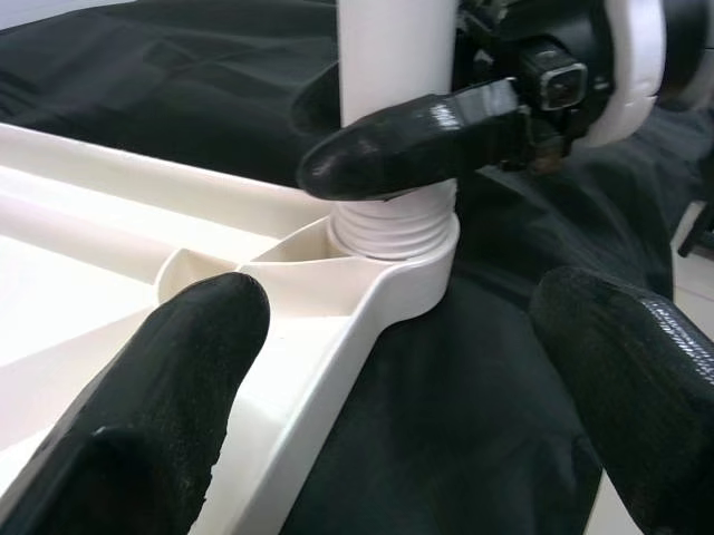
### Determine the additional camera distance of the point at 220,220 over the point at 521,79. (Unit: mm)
Subtracting the depth of the point at 521,79 from that of the point at 220,220 gives 95 mm.

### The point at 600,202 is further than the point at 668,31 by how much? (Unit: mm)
The front-to-back separation from the point at 668,31 back to the point at 600,202 is 134 mm.

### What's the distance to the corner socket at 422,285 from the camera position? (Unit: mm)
The z-distance from the camera to the corner socket at 422,285 is 187 mm.

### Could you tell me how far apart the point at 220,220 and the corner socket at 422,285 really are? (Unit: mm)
A straight line from the point at 220,220 to the corner socket at 422,285 would be 104 mm long.

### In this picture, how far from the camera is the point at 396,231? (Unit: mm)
In this image, the depth of the point at 396,231 is roughly 170 mm.

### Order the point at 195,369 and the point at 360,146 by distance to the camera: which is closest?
Of the point at 195,369 and the point at 360,146, the lower depth value goes to the point at 195,369.

